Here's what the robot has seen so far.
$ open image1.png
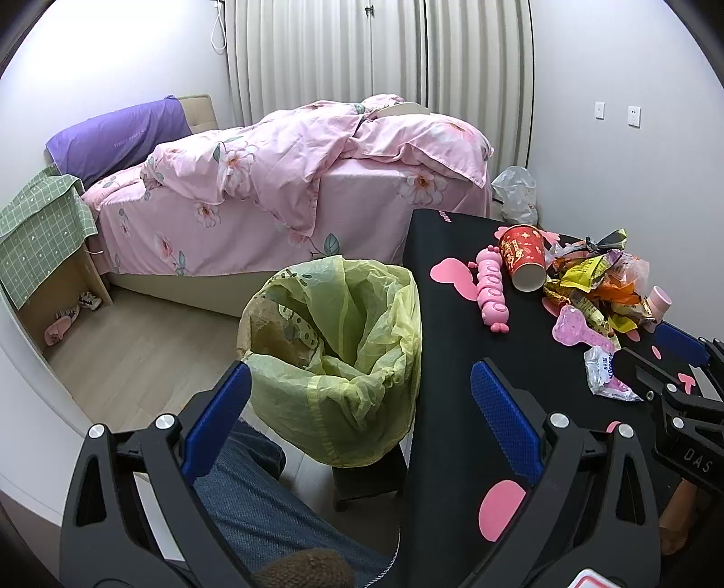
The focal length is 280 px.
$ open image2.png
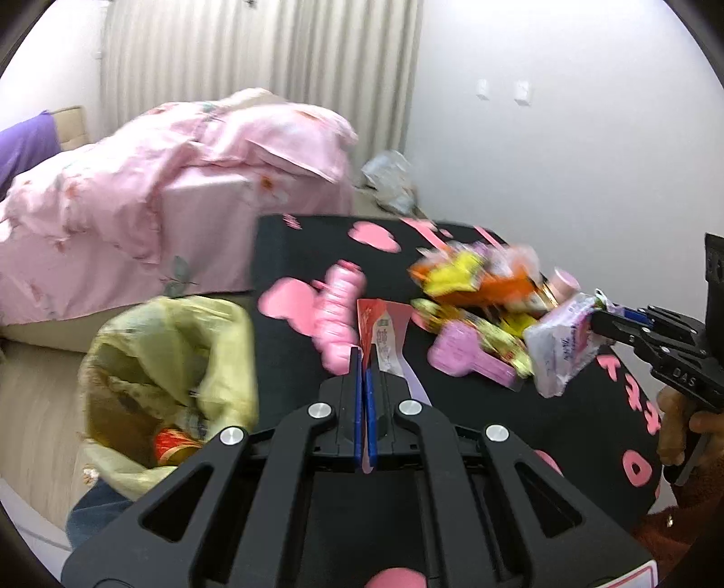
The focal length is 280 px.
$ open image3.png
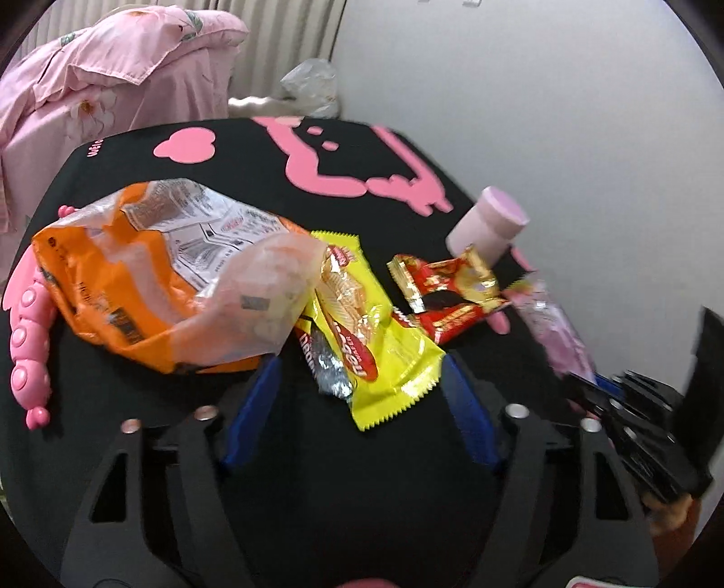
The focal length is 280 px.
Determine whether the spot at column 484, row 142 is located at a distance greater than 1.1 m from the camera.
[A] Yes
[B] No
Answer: B
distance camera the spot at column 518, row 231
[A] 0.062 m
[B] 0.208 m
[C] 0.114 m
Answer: B
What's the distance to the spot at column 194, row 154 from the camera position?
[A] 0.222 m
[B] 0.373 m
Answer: A
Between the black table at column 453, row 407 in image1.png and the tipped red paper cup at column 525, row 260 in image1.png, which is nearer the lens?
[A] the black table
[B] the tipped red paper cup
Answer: A
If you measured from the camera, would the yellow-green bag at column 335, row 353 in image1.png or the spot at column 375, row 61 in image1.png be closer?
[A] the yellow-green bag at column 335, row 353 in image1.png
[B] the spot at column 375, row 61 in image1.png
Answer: A
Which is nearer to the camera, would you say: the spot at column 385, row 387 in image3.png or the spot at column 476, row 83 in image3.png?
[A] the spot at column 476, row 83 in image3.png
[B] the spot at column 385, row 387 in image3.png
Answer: B
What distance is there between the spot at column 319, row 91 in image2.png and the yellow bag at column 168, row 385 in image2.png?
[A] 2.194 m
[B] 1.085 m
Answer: A
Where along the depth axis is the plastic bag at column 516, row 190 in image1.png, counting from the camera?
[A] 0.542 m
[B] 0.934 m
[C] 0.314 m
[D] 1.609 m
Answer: D
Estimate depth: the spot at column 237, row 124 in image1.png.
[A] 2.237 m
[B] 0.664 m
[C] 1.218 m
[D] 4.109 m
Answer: A
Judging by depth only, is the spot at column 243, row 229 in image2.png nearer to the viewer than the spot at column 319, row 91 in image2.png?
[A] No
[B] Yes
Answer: B
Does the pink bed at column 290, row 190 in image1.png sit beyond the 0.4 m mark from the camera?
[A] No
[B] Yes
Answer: B
